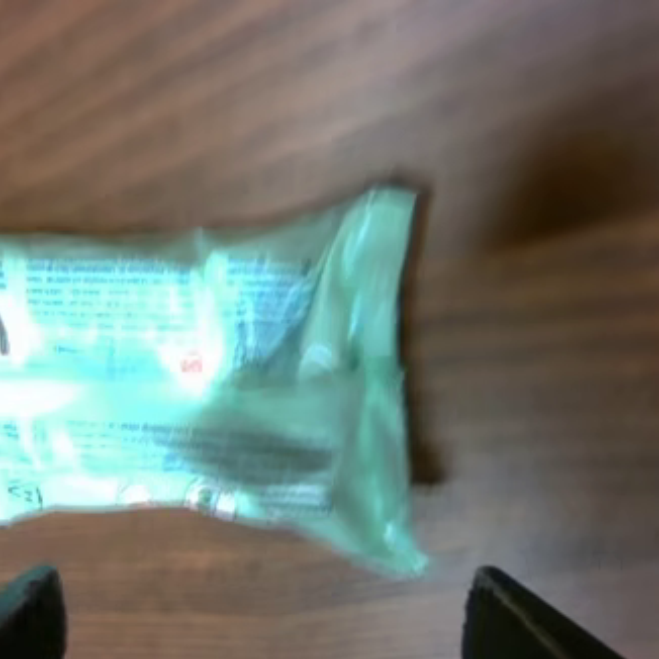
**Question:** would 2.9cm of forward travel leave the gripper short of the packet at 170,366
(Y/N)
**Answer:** Y

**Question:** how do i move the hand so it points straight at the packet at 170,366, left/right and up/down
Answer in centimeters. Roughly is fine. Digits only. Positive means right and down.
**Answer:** [-2, -1]

